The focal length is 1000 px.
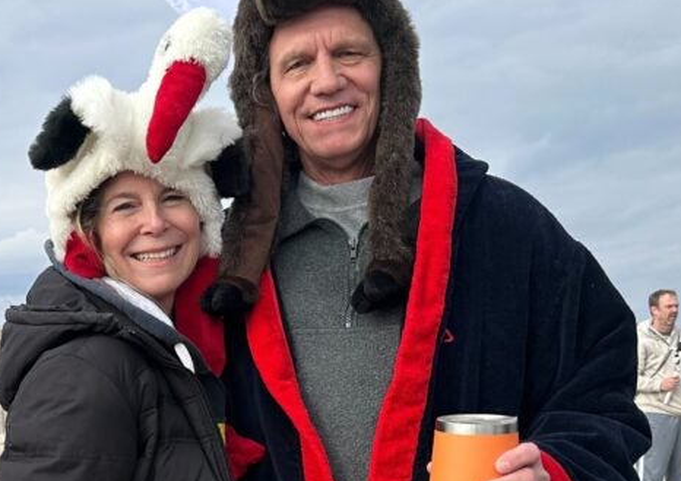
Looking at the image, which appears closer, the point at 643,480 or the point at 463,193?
the point at 463,193

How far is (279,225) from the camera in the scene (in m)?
1.87

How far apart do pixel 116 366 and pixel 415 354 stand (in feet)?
1.61

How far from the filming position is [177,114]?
1.73 meters

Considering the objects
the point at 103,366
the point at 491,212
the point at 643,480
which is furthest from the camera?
the point at 643,480

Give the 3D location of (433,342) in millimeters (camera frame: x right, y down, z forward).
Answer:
(154, 170, 1671)

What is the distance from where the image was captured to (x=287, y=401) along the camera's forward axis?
1.69 metres

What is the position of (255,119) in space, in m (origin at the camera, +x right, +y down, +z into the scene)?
(-0.17, -0.24, 1.96)

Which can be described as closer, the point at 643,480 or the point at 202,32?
the point at 202,32

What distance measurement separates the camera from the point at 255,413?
1755 mm

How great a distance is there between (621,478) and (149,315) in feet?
2.71

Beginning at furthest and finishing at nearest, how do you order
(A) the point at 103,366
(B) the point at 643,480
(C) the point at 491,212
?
(B) the point at 643,480 > (C) the point at 491,212 > (A) the point at 103,366

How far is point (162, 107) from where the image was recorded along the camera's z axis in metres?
1.72

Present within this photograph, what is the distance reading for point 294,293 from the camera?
1.81 meters

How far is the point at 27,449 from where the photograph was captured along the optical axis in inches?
58.4

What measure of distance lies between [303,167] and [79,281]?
52 cm

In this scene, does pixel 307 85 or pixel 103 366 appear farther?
pixel 307 85

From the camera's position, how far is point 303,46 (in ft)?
6.06

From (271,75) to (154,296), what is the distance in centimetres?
49

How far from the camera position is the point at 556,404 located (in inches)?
67.3

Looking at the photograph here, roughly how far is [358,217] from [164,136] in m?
0.38

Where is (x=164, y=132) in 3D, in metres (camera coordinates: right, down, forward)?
(-0.31, -0.19, 1.72)

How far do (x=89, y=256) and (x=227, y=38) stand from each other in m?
0.47
